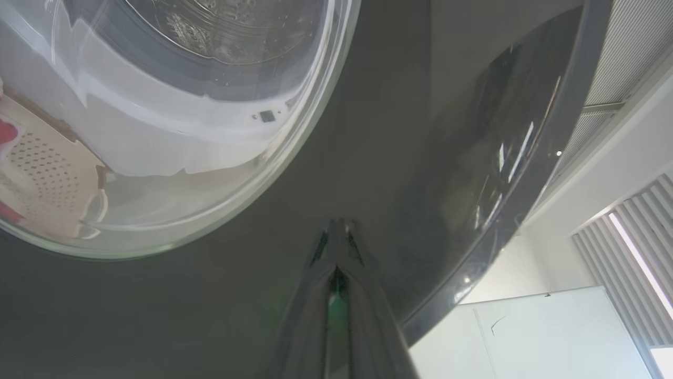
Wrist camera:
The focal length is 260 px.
**Question:** What depth would a depth sensor at the camera report for the spot at [612, 243] (feet)?
**Answer:** 6.4

**Question:** What depth would a depth sensor at the camera report for the spot at [608, 254] (feet)?
**Answer:** 6.5

**Question:** What depth would a depth sensor at the camera report for the spot at [570, 296] (feet)?
**Answer:** 4.5

**Question:** What depth would a depth sensor at the camera report for the spot at [569, 338] (feet)?
**Answer:** 4.2

**Question:** What depth would a depth sensor at the camera report for the spot at [579, 232] (feet)?
**Answer:** 7.3

